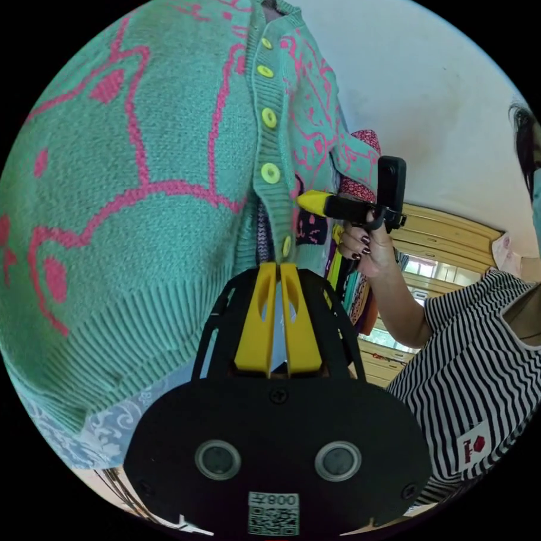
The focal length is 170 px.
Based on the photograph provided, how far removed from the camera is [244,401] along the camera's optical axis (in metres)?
0.046

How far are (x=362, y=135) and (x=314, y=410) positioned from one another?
3.142 feet

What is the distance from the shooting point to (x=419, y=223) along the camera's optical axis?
1.322m

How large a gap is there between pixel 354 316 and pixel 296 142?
730 millimetres

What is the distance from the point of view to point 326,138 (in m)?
0.298

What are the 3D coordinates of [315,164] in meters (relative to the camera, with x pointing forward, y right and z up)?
(0.303, 0.094, 0.225)

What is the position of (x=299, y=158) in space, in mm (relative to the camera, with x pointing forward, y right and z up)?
(261, 50, 204)

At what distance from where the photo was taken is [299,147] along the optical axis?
25.5 cm

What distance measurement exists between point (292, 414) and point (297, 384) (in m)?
0.011

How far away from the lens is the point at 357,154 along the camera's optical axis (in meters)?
0.567

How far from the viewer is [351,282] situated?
708mm

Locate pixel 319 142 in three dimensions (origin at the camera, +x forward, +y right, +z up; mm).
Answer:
(289, 103, 277)

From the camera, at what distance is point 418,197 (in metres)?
1.201

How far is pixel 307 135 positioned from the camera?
0.259m

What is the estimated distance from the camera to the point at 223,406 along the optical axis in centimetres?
4.4
